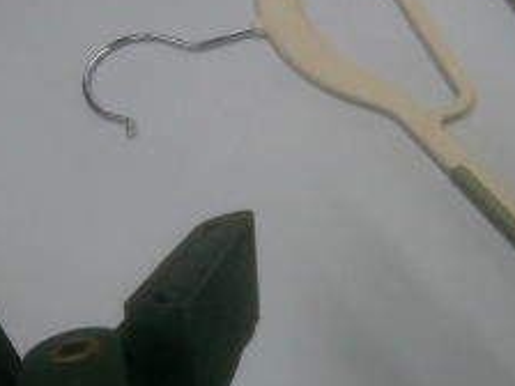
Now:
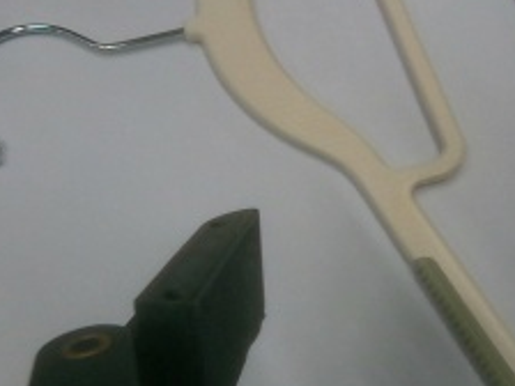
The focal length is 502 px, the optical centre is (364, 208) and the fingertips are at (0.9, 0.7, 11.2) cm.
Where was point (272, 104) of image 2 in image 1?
[328, 74]
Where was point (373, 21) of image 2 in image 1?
[392, 10]
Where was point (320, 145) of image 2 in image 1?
[369, 99]
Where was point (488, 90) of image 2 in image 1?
[484, 51]
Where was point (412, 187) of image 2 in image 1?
[441, 121]
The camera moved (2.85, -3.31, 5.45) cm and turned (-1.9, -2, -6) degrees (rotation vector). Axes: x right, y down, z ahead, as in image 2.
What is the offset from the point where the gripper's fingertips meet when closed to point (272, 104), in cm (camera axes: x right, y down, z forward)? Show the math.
In image 1: (328, 74)
Lens distortion: small
Without the rotation = (328, 74) rotated by (1.9, 2, 6) degrees = (360, 54)
Shift in x = 360 - 272 = 88 px
Pixels from centre = 360 - 364 = -4 px
Depth = (focal length * move right - pixels from centre * move ahead) / shift = (502 * 2.85 - (-4) * 5.45) / 88 = (1430.7 - (-21.8)) / 88 = 1452.5 / 88 = 16.5 cm
Right of the camera = (x - centre x) * depth / focal length = (272 - 364) * 16.5 / 502 = -3.0 cm
Down from the camera = (y - centre y) * depth / focal length = (104 - 208) * 16.5 / 502 = -3.4 cm
From the fingertips = (right, down, depth) - fingertips = (-3.0, -3.4, 16.5) - (0.9, 0.7, 11.2) = (-3.9, -4.1, 5.3) cm
Would the fingertips close on that exact spot? no
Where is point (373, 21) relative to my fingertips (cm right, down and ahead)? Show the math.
In image 1: (392, 10)
Lens distortion: small
Without the rotation = (392, 10) rotated by (1.9, 2, 6) degrees = (432, -5)
Shift in x = 432 - 373 = 59 px
Pixels from centre = 432 - 364 = 68 px
Depth = (focal length * move right - pixels from centre * move ahead) / shift = (502 * 2.85 - 68 * 5.45) / 59 = (1430.7 - 370.6) / 59 = 1060.1 / 59 = 18.0 cm
Right of the camera = (x - centre x) * depth / focal length = (373 - 364) * 18.0 / 502 = 0.3 cm
Down from the camera = (y - centre y) * depth / focal length = (21 - 208) * 18.0 / 502 = -6.7 cm
From the fingertips = (right, down, depth) - fingertips = (0.3, -6.7, 18.0) - (0.9, 0.7, 11.2) = (-0.6, -7.4, 6.8) cm
Would the fingertips close on that exact spot? no
